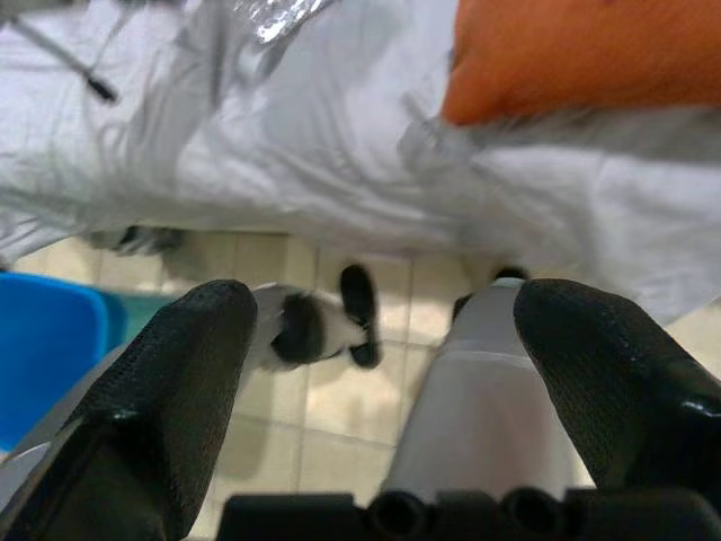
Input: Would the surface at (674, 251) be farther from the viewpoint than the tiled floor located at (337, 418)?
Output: No.
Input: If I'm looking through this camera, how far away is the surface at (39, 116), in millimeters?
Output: Roughly 457 mm.
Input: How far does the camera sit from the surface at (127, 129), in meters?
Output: 0.436 m, roughly.
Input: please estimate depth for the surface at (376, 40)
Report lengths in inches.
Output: Roughly 14.3 in from the viewpoint.
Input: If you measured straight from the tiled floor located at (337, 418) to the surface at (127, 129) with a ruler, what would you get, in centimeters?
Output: approx 59.7 cm
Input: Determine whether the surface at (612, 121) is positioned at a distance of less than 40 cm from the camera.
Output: Yes.
